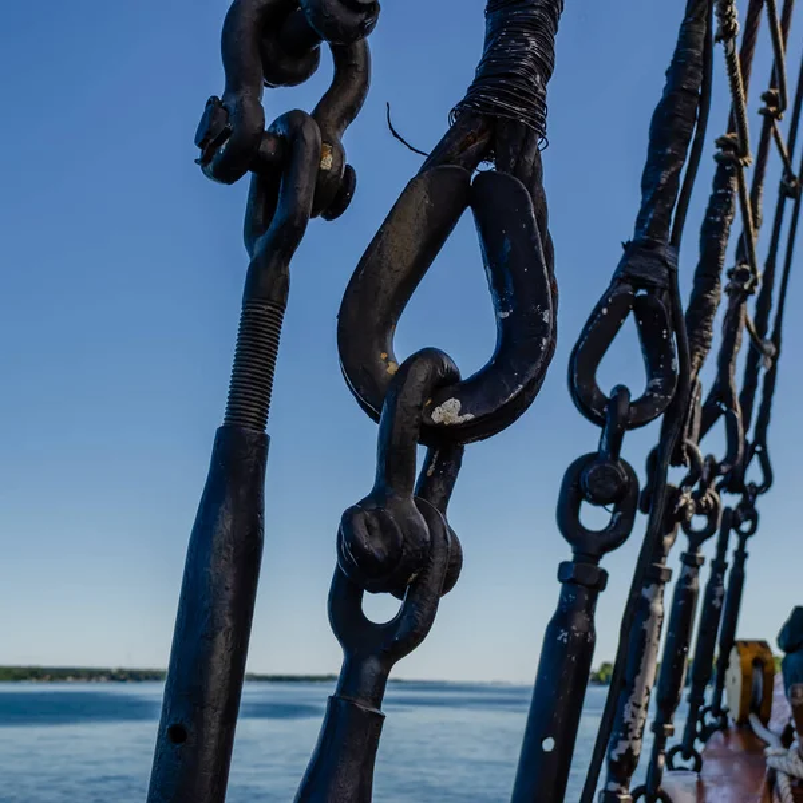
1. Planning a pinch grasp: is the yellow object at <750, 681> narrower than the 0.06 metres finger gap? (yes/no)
no
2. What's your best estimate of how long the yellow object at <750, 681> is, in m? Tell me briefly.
Around 0.2 metres, longest side.
